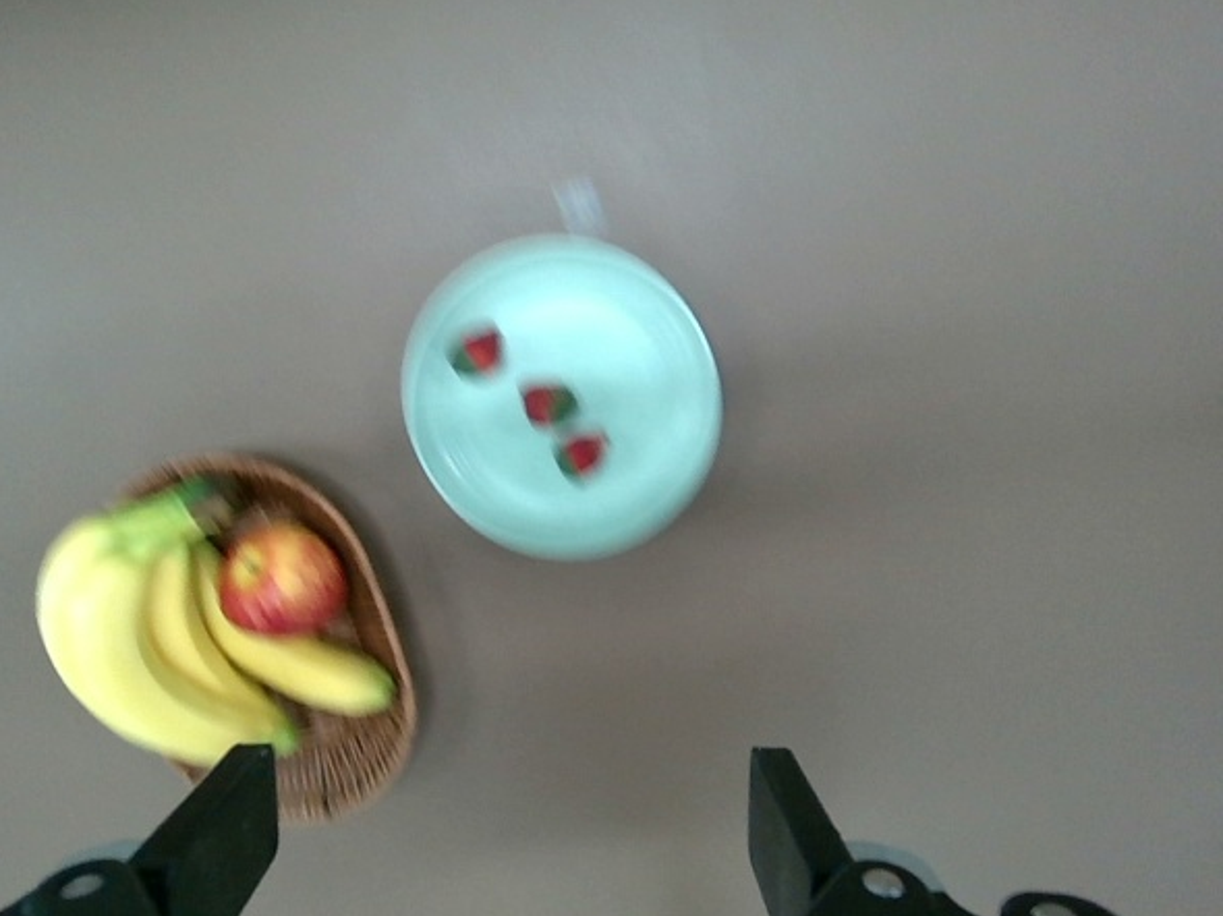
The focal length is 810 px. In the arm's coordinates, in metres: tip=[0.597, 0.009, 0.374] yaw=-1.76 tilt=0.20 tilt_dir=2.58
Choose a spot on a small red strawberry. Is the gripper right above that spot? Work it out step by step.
Small red strawberry: at (548, 405)
Spot straight below the gripper: (592, 400)
Error right in the picture ≈ -0.027 m
Error up in the picture ≈ 0.001 m
Picture right, in the arm's axes = (cos(yaw), sin(yaw)) = (cos(-1.76), sin(-1.76)) = (-0.188, -0.982)
Picture up, in the arm's axes = (-sin(yaw), cos(yaw)) = (0.982, -0.188)
Move = error right × picture right + error up × picture up = -0.027 × (-0.188, -0.982) + 0.001 × (0.982, -0.188) = (0.006, 0.026) m
Target = tip + move = (0.597, 0.009) + (0.006, 0.026) = (0.603, 0.035) m
Length of the move = √(0.006² + 0.026²) = 0.027 m
Lined up (within 0.02 m)? 0.027 ≥ 0.02, so no
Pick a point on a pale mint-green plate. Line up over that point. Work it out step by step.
Pale mint-green plate: at (585, 316)
Spot straight below the gripper: (592, 400)
Error right in the picture ≈ -0.003 m
Error up in the picture ≈ 0.054 m
Picture right, in the arm's axes = (cos(yaw), sin(yaw)) = (cos(-1.76), sin(-1.76)) = (-0.188, -0.982)
Picture up, in the arm's axes = (-sin(yaw), cos(yaw)) = (0.982, -0.188)
Move = error right × picture right + error up × picture up = -0.003 × (-0.188, -0.982) + 0.054 × (0.982, -0.188) = (0.054, -0.007) m
Target = tip + move = (0.597, 0.009) + (0.054, -0.007) = (0.651, 0.002) m
Length of the move = √(0.054² + (-0.007)²) = 0.054 m
Already lined up (within 0.02 m)? 0.054 ≥ 0.02, so no
